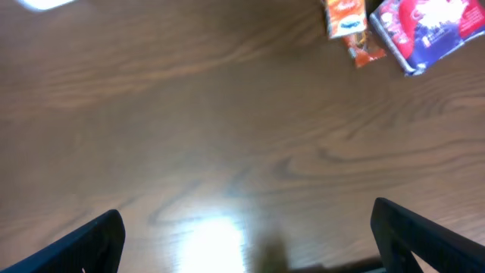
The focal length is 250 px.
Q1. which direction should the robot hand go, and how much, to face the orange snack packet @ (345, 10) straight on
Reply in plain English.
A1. Translate 162 mm to the right and 90 mm up.

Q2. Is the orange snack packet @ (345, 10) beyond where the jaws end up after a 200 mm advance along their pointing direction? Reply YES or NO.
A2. YES

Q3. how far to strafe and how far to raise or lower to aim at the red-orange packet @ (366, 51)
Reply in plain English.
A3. Slide 213 mm to the right and 28 mm up.

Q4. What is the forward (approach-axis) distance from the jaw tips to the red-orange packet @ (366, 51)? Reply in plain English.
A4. 369 mm forward.

